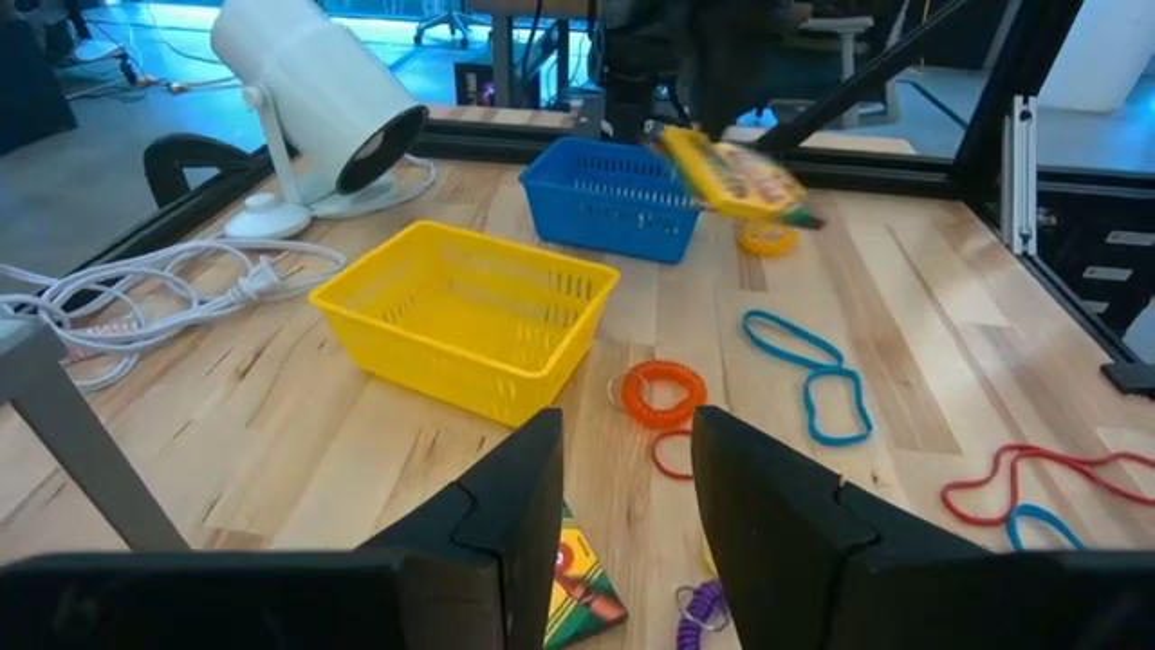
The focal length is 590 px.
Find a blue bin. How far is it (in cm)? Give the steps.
Location: (610, 201)
Edge pixels: (520, 180), (697, 213)
Apparent size = sqrt((697 - 520)^2 + (213 - 180)^2) = 180 px
True size: about 14.4 cm
Distance = focal length * true size / apparent size = 590 * 14.4 / 180 = 47.2 cm
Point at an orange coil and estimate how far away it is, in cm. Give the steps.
Location: (646, 372)
Edge pixels: (621, 395), (706, 395)
Apparent size = 706 - 621 = 85 px
True size: about 5.2 cm
Distance = focal length * true size / apparent size = 590 * 5.2 / 85 = 36.1 cm
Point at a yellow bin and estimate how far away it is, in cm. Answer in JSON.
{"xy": [462, 309], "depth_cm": 41.9}
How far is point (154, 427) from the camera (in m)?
0.324
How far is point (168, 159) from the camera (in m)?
0.556
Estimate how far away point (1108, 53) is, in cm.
326.5
